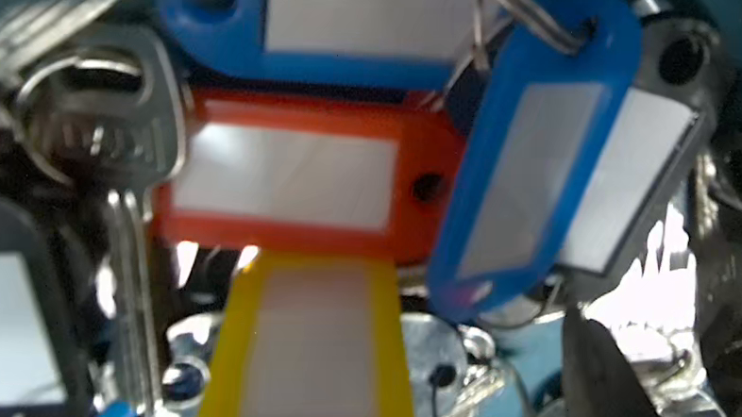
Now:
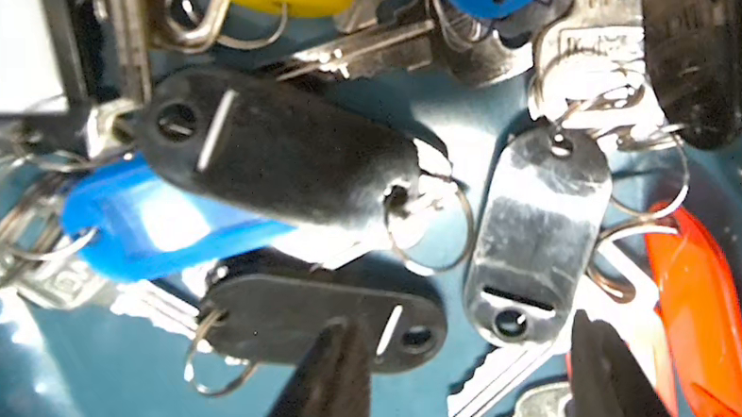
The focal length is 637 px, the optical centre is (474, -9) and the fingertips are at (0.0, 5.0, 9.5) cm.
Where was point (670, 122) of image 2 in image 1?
[723, 412]
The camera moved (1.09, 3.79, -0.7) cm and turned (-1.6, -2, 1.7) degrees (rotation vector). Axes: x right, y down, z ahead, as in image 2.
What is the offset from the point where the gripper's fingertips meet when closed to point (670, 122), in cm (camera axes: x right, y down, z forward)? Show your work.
Same point in image 1: (723, 412)
Lens distortion: small
Corrected for the turn = (723, 412) rotated by (1.6, 2, -1.7) degrees = (756, 385)
Disparity in y = 385 − 122 = 263 px
Pixels from centre = 385 − (-9) = 394 px
Depth = (focal length × move down − pixels from centre × move ahead) ÷ disparity = (637 × 3.79 − 394 × (-0.7)) ÷ 263 = (2414.23 − (-275.8)) ÷ 263 = 2690.03 ÷ 263 = 10.2 cm
Right of the camera = (x − centre x) × depth ÷ focal length = (670 − 474) × 10.2 ÷ 637 = 3.1 cm
Down from the camera = (y − centre y) × depth ÷ focal length = (122 − (-9)) × 10.2 ÷ 637 = 2.1 cm
From the fingertips = (right, down, depth) − fingertips = (3.1, 2.1, 10.2) − (0.0, 5.0, 9.5) = (3.1, -2.9, 0.7) cm
Is that point where the fingertips would close? no
